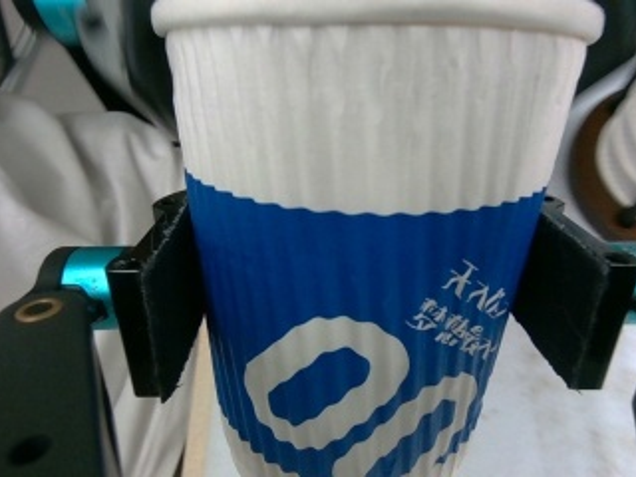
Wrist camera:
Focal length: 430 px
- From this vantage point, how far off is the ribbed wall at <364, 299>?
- 0.067 m
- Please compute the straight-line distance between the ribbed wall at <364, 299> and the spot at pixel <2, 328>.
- 0.054 m
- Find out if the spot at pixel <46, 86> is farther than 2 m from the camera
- No
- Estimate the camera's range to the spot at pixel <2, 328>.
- 0.063 m
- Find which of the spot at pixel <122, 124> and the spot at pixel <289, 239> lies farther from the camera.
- The spot at pixel <122, 124>
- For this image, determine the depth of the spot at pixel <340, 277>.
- 0.065 m
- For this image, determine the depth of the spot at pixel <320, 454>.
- 0.083 m
